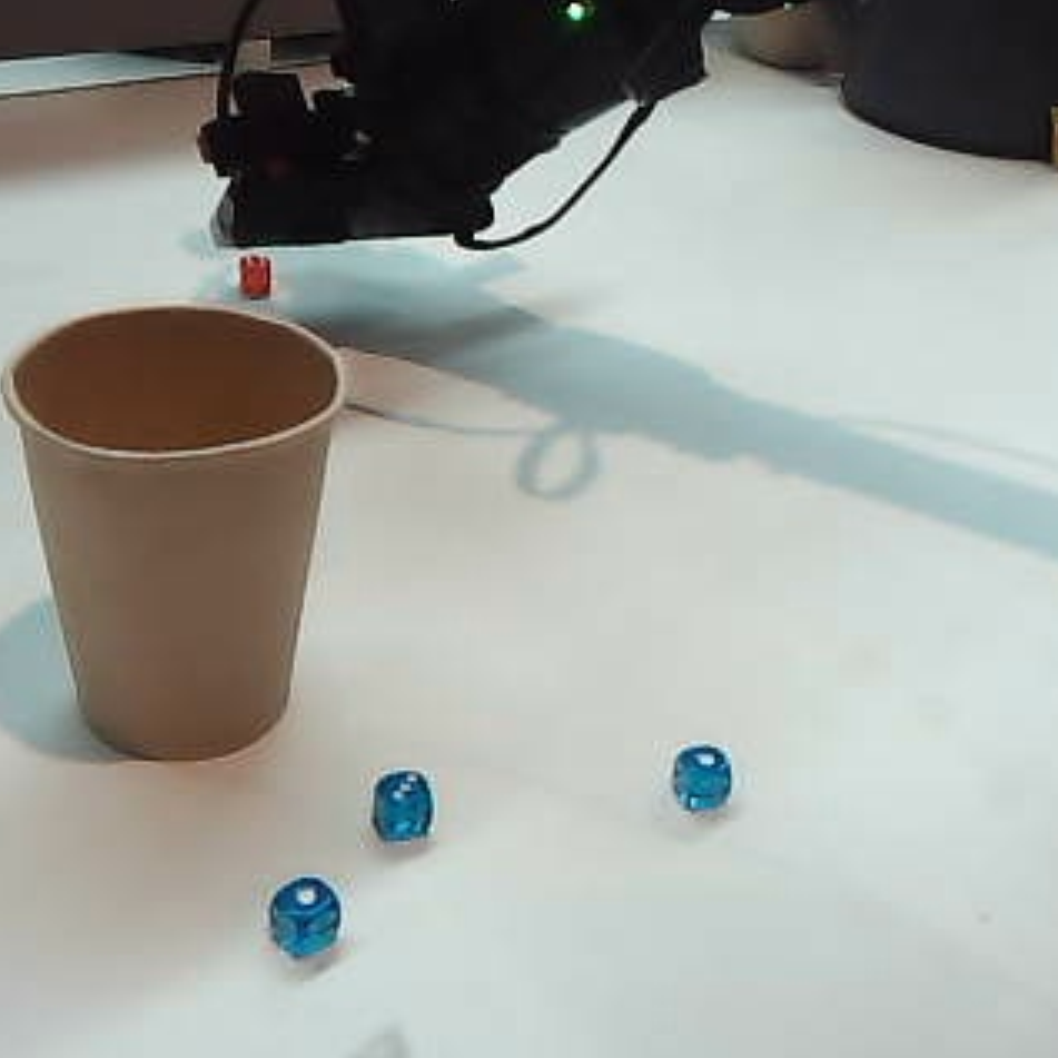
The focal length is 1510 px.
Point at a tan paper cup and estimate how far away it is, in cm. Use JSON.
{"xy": [175, 532], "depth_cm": 32.7}
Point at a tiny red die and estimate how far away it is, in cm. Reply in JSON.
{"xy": [255, 278], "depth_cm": 60.6}
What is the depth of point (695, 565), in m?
0.475
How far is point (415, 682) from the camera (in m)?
0.411
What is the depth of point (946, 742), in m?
0.414
